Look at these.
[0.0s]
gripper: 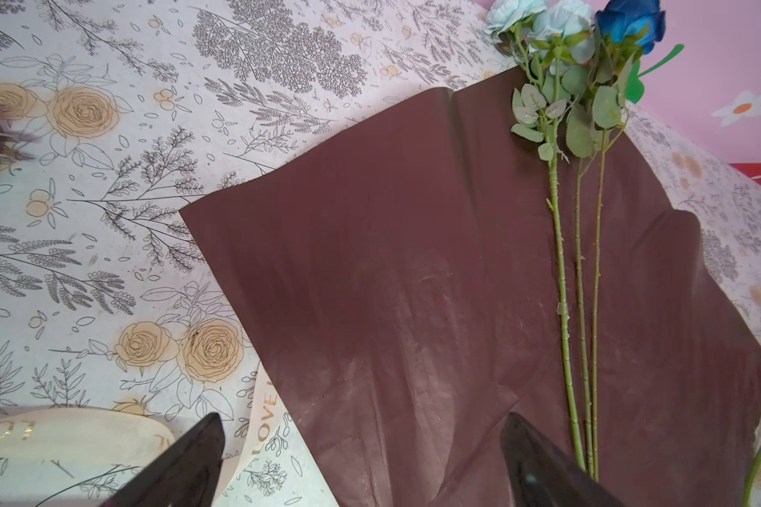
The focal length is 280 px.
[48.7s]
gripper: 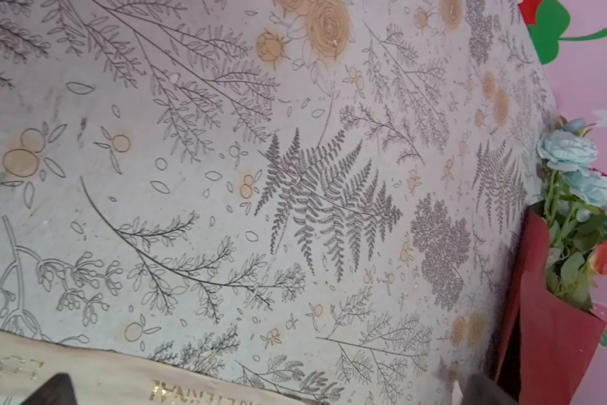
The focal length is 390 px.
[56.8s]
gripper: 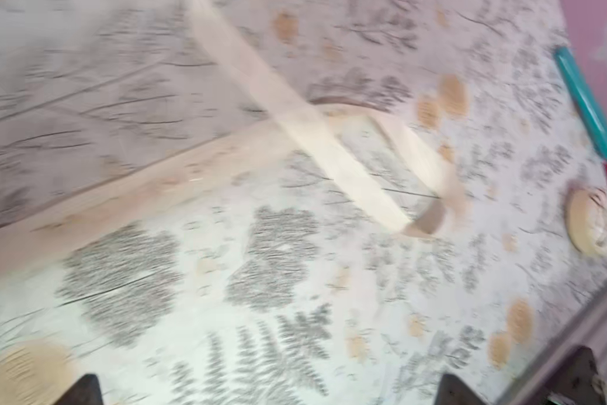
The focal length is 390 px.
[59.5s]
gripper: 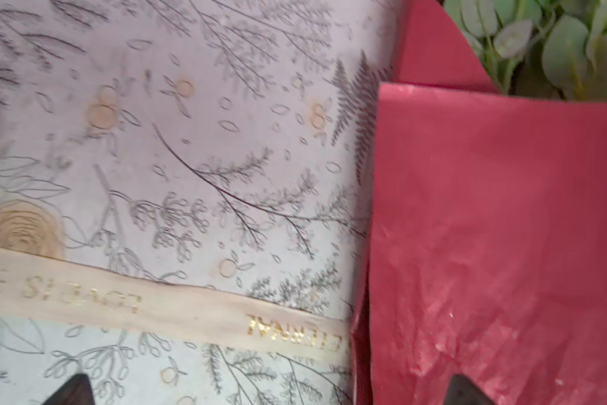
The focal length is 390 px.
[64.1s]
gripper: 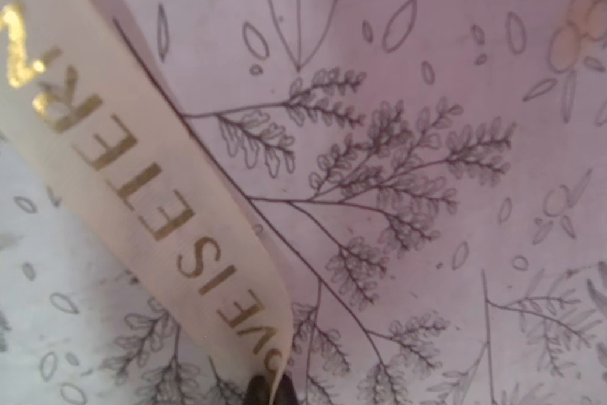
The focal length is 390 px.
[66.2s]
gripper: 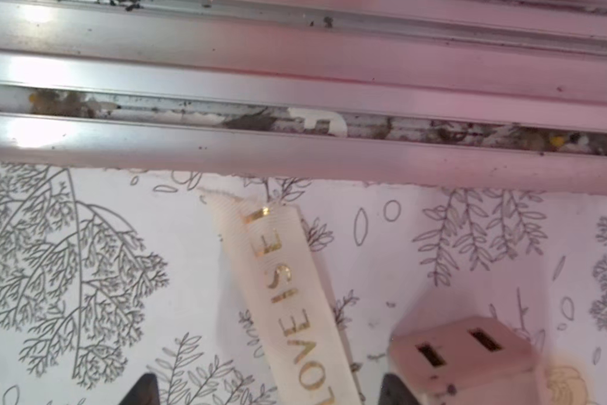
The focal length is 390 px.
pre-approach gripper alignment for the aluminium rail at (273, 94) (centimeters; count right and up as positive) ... (0.2, 4.9)
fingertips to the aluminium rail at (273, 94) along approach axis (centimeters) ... 7.0
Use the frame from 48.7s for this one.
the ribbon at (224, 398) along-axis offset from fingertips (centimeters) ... 9.1
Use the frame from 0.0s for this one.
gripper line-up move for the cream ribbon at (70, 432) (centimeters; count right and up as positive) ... (-16.5, -6.3)
